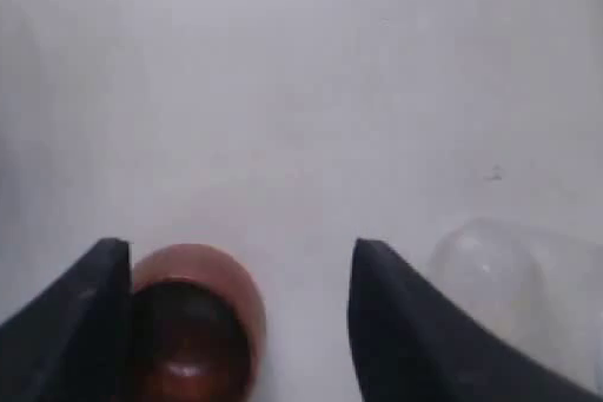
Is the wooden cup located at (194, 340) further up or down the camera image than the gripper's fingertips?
down
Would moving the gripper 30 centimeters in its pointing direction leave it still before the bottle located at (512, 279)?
no
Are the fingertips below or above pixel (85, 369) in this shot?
above
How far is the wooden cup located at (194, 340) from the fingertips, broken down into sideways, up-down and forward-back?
left: 2.4 centimeters / down: 13.6 centimeters / forward: 14.1 centimeters
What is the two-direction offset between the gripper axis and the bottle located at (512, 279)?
right: 14.1 centimeters / down: 11.0 centimeters
